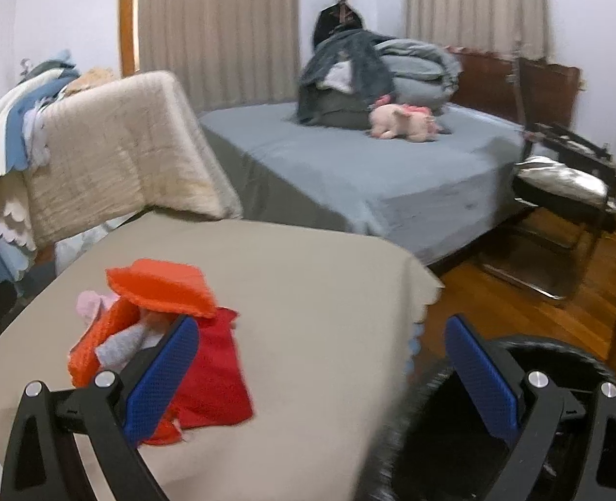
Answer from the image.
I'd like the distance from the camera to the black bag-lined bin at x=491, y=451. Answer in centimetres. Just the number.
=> 26.6
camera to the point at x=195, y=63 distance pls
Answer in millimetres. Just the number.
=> 1947
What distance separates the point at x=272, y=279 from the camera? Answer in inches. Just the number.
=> 16.2
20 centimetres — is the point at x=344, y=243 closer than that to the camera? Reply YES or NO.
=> NO
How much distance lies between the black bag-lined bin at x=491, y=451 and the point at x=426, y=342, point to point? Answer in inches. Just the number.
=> 25.4
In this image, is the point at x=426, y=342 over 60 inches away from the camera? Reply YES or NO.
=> NO
